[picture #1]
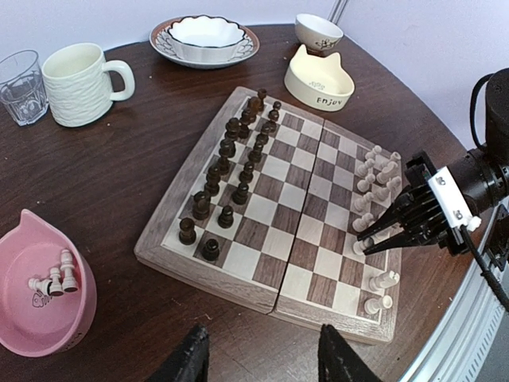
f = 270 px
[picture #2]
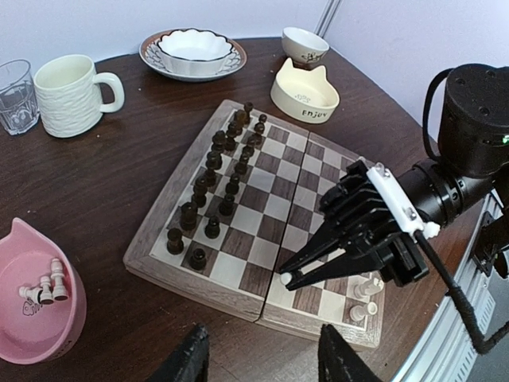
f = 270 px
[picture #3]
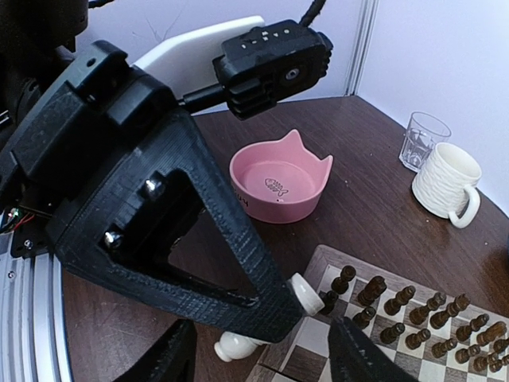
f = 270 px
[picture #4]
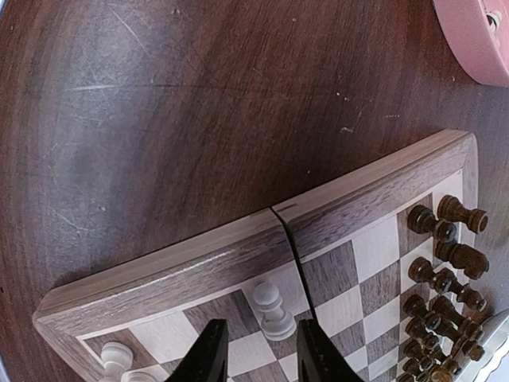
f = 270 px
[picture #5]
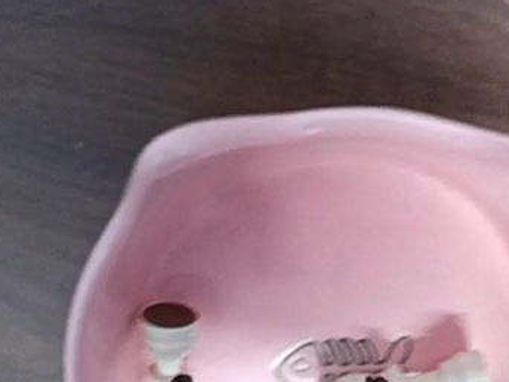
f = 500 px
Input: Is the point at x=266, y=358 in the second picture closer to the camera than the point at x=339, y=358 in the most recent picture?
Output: No.
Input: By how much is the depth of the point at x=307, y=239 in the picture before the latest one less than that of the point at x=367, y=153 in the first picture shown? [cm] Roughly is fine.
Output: 25
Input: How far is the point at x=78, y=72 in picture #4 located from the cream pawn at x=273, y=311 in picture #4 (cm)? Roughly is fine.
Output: 14
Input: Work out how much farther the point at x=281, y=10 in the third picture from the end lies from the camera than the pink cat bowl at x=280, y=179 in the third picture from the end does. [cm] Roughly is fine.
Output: 13
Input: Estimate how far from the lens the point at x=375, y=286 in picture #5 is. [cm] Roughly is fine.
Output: 13
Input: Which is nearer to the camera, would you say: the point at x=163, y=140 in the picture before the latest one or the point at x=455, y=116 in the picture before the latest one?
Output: point at x=163, y=140 in the picture before the latest one
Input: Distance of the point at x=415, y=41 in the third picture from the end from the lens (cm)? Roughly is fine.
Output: 50
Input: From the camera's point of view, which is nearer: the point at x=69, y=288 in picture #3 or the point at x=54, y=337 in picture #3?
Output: point at x=54, y=337 in picture #3
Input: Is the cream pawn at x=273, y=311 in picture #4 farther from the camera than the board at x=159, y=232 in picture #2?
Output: No.
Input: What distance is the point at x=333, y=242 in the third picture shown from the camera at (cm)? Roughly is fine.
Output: 32
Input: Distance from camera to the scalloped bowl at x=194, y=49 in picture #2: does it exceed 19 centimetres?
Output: Yes.
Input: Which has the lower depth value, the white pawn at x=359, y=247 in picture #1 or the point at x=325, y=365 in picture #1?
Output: point at x=325, y=365 in picture #1
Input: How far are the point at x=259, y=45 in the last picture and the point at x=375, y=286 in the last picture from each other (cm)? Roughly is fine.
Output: 7
